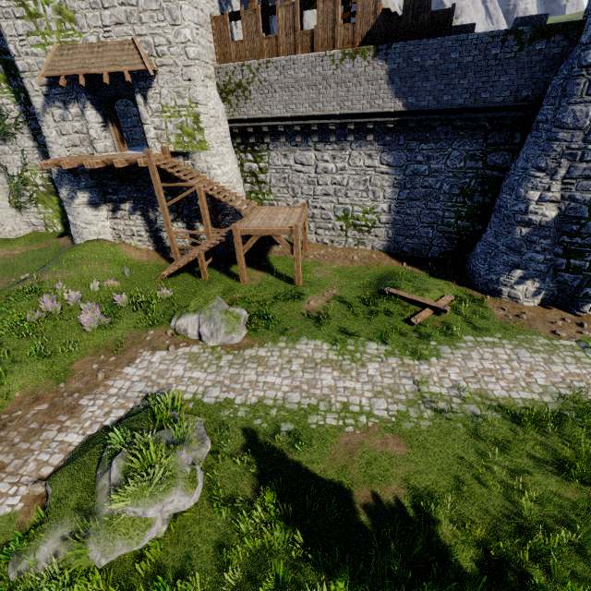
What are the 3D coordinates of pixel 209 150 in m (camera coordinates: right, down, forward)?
(-4.82, -8.07, 16.50)

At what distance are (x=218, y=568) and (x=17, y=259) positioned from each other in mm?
24396

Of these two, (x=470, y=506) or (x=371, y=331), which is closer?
(x=470, y=506)

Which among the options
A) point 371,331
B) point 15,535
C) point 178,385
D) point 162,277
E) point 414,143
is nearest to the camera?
point 15,535

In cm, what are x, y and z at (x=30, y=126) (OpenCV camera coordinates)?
(-1772, -1131, 1972)

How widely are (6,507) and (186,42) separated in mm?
18535

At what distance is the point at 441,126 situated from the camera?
1425 centimetres

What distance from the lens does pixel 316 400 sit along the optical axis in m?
9.65

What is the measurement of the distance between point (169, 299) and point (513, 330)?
15912mm

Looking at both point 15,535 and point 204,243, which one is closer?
point 15,535

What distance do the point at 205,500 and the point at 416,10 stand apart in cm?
1959

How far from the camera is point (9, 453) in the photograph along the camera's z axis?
838cm

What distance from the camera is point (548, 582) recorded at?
5.76 metres

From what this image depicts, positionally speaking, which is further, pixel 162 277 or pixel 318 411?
pixel 162 277

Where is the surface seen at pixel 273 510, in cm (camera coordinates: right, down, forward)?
(-51, 502, 691)

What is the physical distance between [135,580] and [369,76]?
1919cm

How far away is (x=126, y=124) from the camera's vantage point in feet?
68.7

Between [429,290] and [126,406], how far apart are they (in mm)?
13587

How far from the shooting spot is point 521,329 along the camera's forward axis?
12266 millimetres

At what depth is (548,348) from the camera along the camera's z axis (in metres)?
11.2

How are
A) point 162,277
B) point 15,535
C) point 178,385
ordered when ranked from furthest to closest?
point 162,277
point 178,385
point 15,535

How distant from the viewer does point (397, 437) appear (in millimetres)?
8438

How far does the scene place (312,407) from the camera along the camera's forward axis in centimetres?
941
